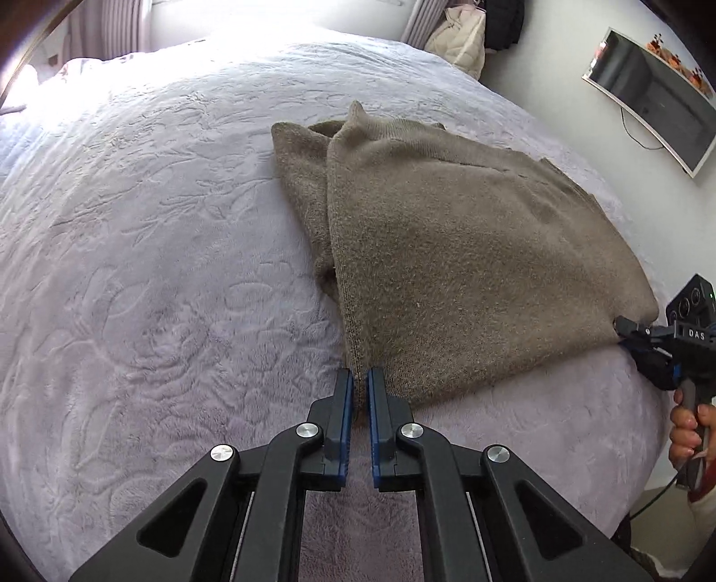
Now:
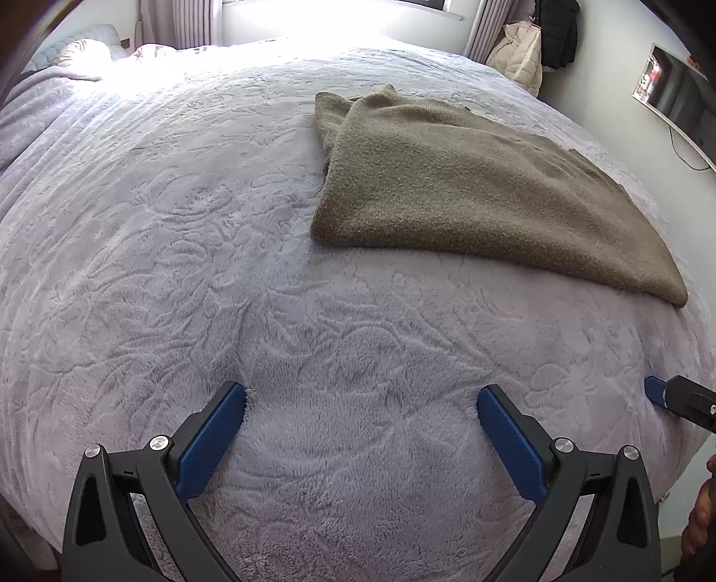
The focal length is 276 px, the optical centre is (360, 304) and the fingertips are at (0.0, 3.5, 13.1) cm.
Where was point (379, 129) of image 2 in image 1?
[376, 203]
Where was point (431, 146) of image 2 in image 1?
[441, 223]
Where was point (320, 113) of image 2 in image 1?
[285, 160]
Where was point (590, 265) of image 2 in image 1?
[592, 344]
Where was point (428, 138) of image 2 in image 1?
[430, 203]
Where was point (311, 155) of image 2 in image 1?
[288, 235]
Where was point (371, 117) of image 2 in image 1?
[356, 172]
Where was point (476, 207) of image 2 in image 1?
[502, 324]
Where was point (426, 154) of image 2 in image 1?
[440, 243]
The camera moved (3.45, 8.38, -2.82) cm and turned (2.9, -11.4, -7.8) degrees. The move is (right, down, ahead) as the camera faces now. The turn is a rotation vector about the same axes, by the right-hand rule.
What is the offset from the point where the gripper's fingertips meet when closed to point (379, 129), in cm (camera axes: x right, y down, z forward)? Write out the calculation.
In image 1: (376, 203)
Lens distortion: too large to triangulate
Depth by eye ≈ 18.5 cm
Right of the camera ≈ 1.5 cm
Down from the camera ≈ -13.8 cm
From the fingertips = (right, down, depth) − fingertips = (1.5, -13.8, 18.5) − (0.0, 3.5, 13.1) = (1.5, -17.3, 5.4) cm
Between the fingers? no
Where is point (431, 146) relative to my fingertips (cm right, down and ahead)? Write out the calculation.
In image 1: (441, 223)
Lens distortion: too large to triangulate
Depth by eye ≈ 18.5 cm
Right of the camera ≈ 5.6 cm
Down from the camera ≈ -12.4 cm
From the fingertips = (right, down, depth) − fingertips = (5.6, -12.4, 18.5) − (0.0, 3.5, 13.1) = (5.6, -15.9, 5.4) cm
Between the fingers? no
